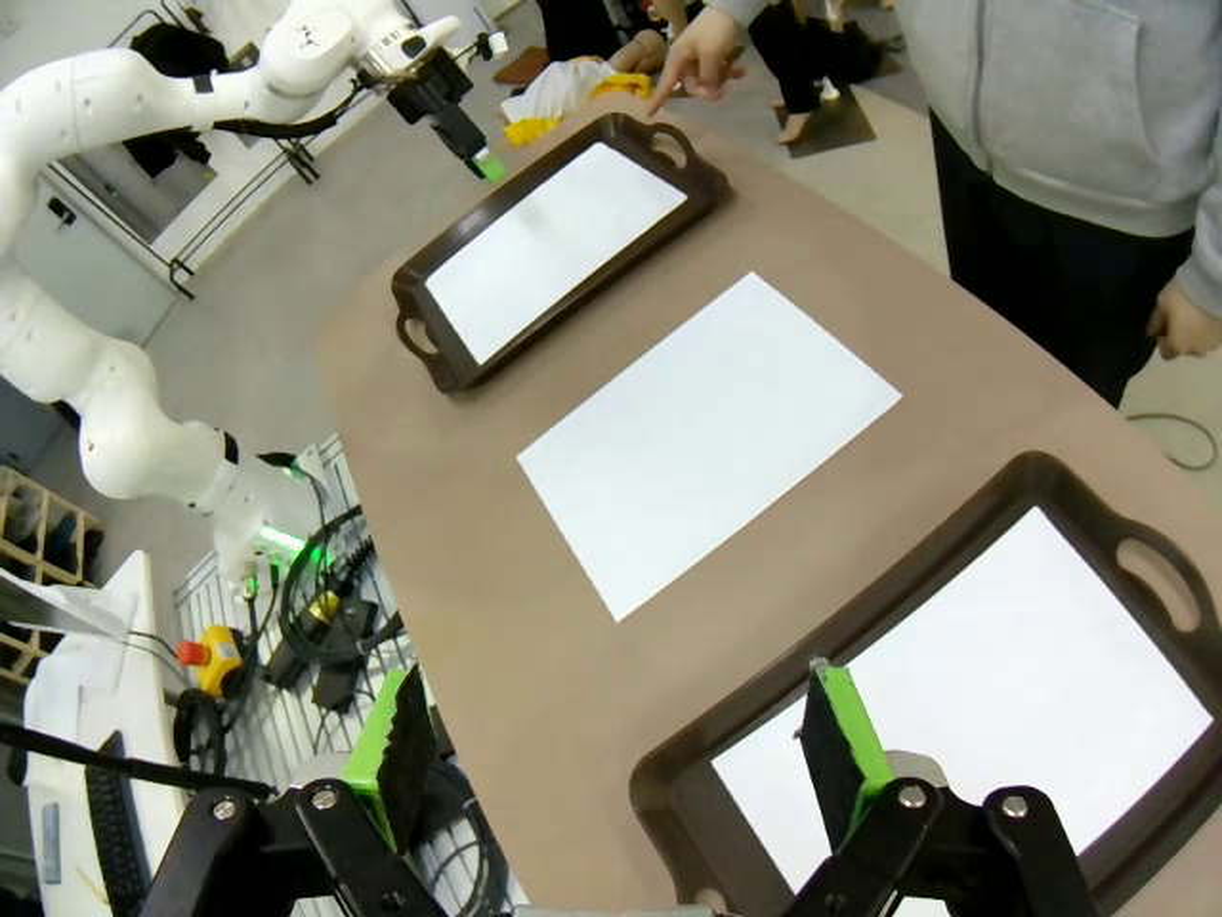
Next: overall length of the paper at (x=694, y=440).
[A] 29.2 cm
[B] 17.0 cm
[A] 29.2 cm

